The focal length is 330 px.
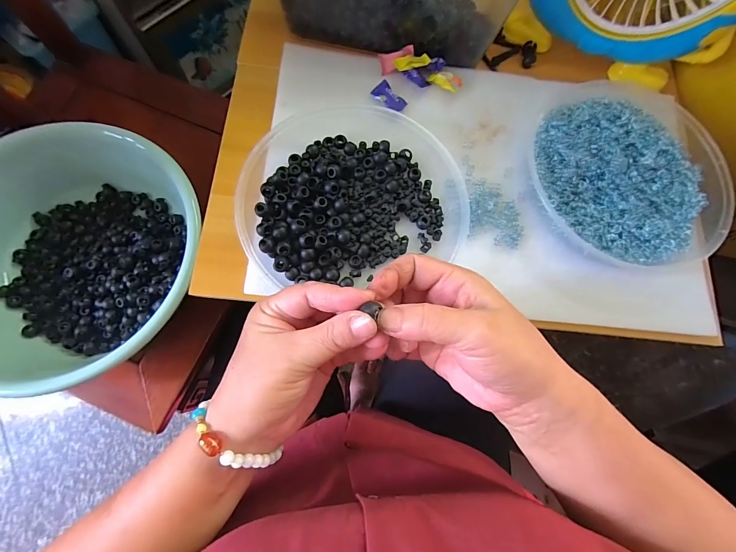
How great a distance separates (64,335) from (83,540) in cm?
30.8

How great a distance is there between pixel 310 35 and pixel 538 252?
415 millimetres

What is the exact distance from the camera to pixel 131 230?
1.490 ft

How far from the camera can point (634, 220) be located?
15.17 inches

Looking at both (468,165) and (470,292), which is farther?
(468,165)

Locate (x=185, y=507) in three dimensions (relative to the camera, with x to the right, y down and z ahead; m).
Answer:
(-0.110, 0.139, 0.200)

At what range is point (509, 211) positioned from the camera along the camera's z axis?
0.388 metres

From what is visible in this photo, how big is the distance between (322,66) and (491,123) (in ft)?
0.769

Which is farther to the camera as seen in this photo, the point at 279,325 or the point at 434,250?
the point at 434,250

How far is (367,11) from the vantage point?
407 mm

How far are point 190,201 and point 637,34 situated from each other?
1.970 ft

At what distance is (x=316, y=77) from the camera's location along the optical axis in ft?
1.424

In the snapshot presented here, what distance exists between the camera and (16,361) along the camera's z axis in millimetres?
387

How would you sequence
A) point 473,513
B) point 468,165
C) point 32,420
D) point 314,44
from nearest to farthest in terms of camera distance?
point 473,513
point 468,165
point 314,44
point 32,420

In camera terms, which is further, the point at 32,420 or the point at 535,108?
the point at 32,420

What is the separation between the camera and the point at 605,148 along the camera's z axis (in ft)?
1.282

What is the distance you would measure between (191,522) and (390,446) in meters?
0.157

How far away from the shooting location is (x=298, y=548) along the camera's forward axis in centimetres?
17.9

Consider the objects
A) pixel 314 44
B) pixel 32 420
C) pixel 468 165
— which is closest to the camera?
pixel 468 165

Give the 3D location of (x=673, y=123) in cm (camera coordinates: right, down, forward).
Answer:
(42.2, -21.1, 46.1)

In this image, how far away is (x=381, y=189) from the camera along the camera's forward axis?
1.254 ft

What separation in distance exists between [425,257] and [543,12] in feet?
1.498

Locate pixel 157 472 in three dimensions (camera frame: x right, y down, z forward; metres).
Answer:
(-0.128, 0.120, 0.203)
